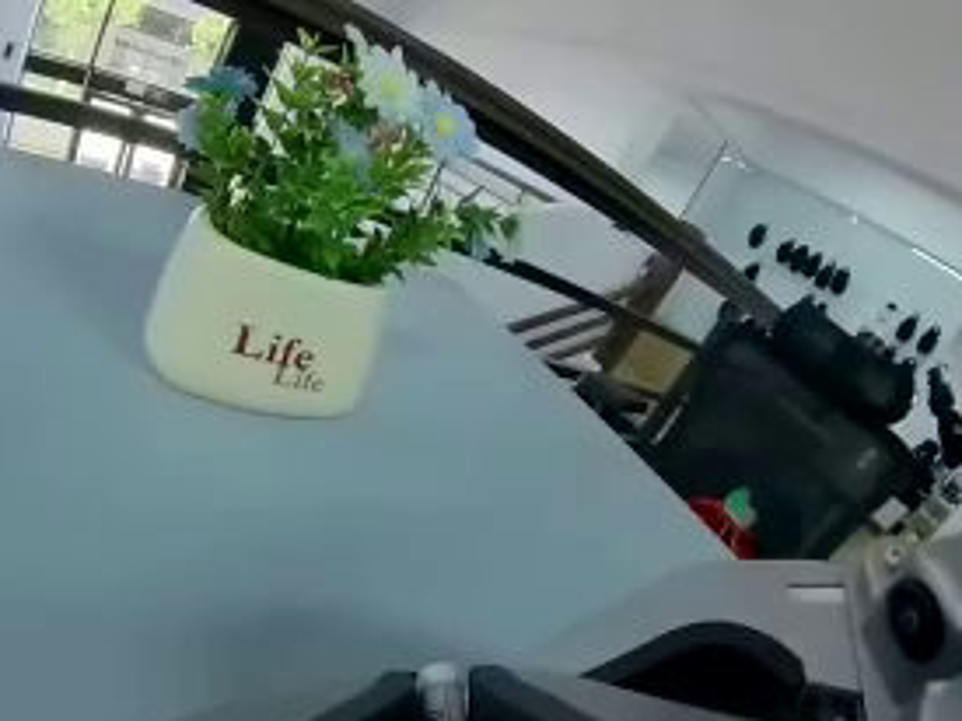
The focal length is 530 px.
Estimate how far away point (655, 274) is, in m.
3.220
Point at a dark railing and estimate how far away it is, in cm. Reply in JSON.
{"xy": [264, 26], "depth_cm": 51.1}
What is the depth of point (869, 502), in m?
0.957
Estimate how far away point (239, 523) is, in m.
0.198
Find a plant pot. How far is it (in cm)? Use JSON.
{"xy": [239, 330], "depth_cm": 23.7}
